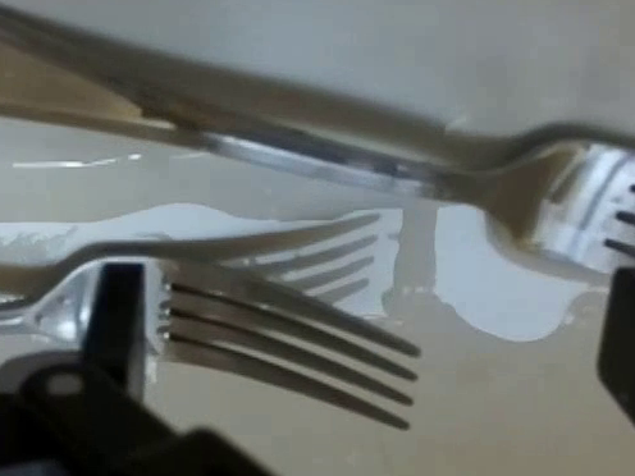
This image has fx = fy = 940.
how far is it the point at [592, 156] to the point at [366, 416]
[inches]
3.1 in

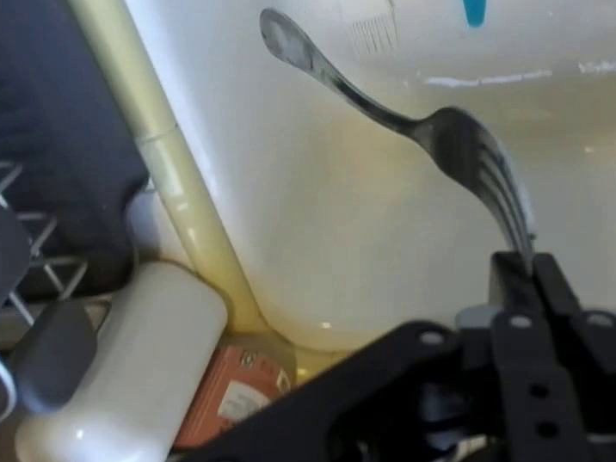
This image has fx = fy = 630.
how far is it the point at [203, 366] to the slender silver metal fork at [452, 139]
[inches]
10.6 in

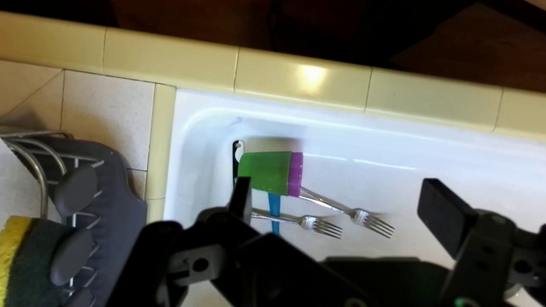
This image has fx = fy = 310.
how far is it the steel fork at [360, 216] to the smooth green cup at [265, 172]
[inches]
7.7 in

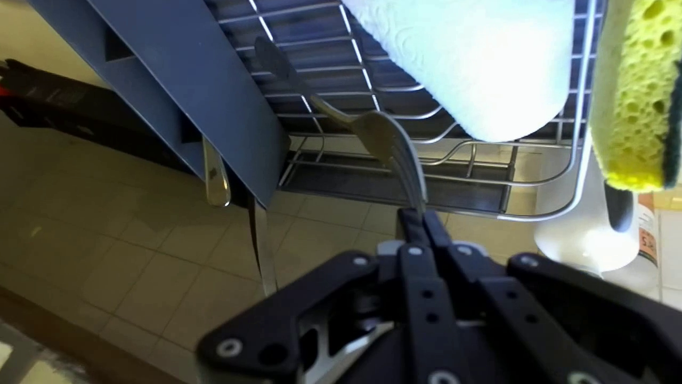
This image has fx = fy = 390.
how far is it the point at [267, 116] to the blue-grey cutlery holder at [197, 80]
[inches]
4.4 in

